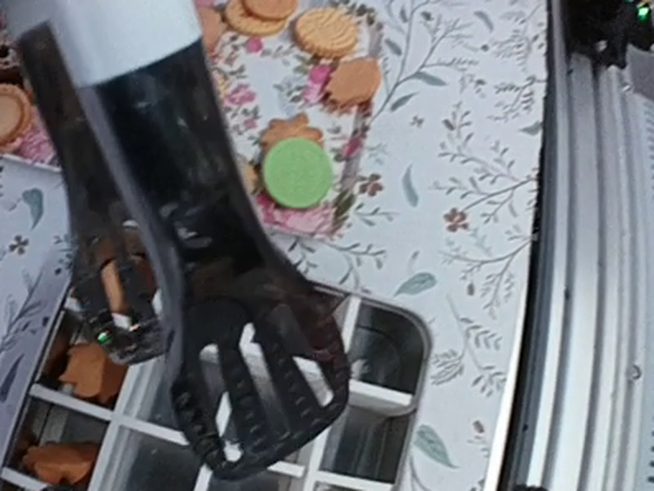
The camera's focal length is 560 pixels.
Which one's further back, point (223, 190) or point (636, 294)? point (636, 294)
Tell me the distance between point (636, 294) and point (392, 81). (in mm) 246 mm
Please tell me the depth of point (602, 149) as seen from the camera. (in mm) 434 mm
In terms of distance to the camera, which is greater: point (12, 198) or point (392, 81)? point (392, 81)
